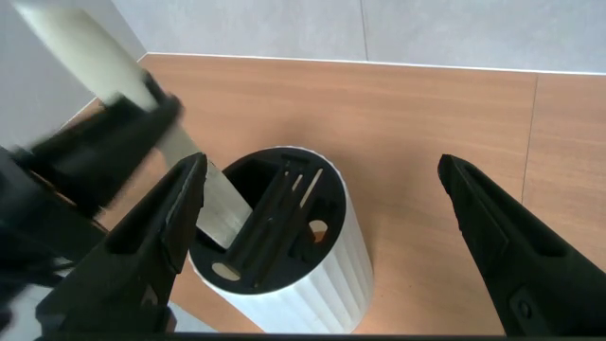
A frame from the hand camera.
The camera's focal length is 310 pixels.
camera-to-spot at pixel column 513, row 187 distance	42.8 centimeters
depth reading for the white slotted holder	23.0 centimeters
